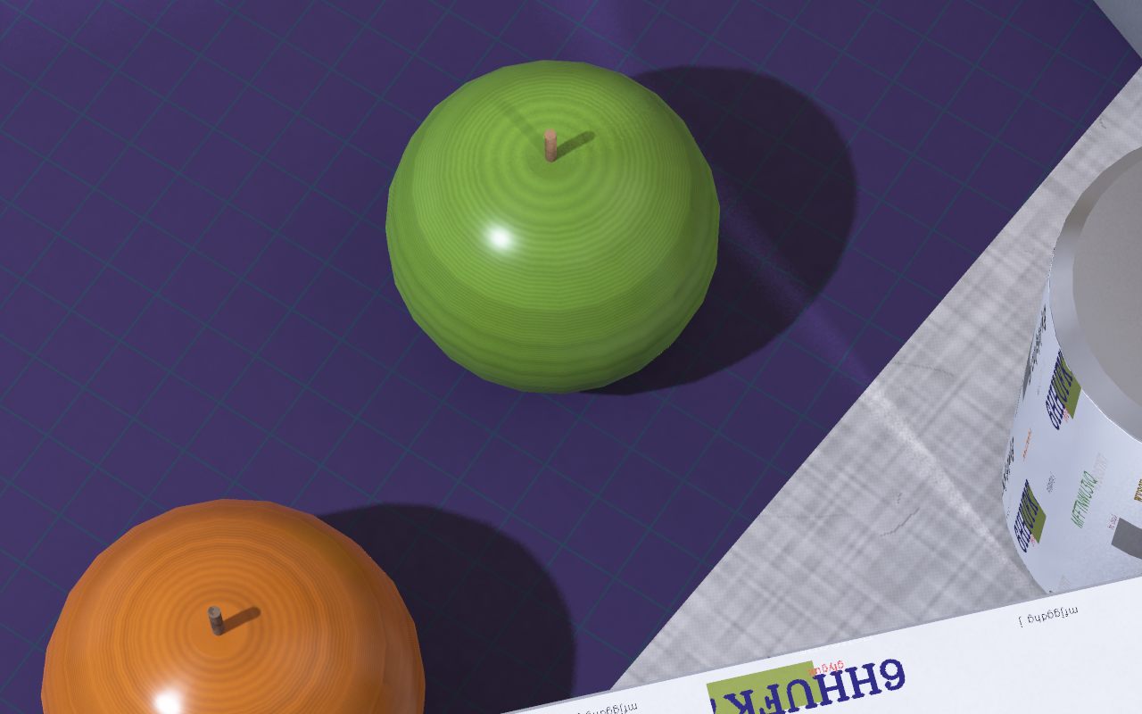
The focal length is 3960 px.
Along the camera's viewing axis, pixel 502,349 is 33 inches out.
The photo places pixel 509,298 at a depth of 33 inches.
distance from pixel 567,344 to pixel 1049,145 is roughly 5 inches
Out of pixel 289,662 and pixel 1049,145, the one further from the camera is pixel 1049,145.
